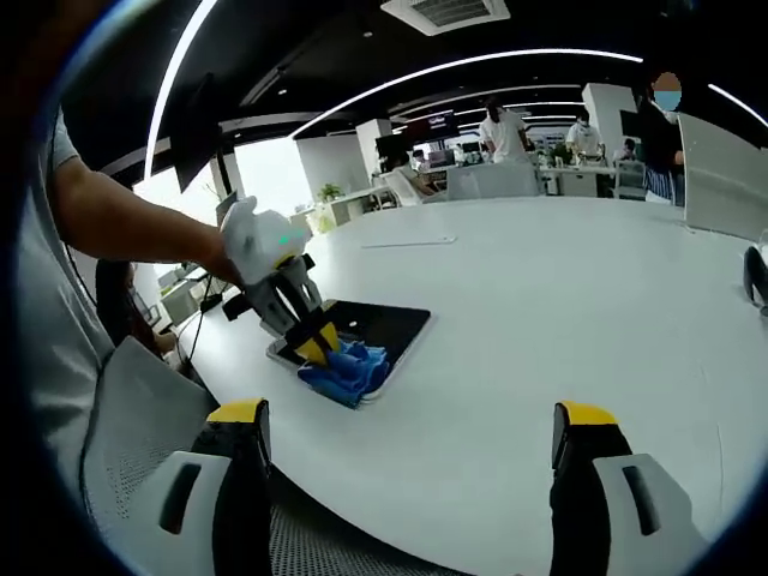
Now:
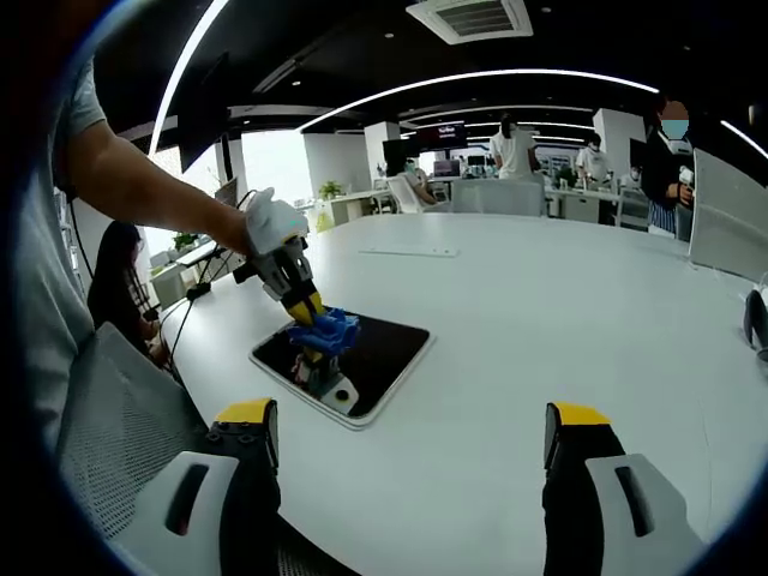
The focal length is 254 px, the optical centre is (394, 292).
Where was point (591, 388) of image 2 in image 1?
[590, 353]
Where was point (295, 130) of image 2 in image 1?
[287, 137]
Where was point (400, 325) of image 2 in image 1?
[400, 308]
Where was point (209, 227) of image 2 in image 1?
moved
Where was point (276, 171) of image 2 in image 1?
[273, 179]
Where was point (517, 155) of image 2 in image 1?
[509, 138]
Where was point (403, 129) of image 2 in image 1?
[394, 124]
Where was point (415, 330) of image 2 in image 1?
[416, 311]
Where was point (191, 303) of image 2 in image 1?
[202, 315]
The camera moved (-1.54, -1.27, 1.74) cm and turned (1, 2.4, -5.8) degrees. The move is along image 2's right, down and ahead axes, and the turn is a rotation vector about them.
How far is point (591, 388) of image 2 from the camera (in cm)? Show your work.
In image 1: (590, 353)
Lens distortion: too large to triangulate
Estimated depth ≈ 19.1 cm
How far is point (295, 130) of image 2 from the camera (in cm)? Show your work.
In image 1: (287, 137)
Lens distortion: too large to triangulate
Estimated depth ≈ 369.2 cm
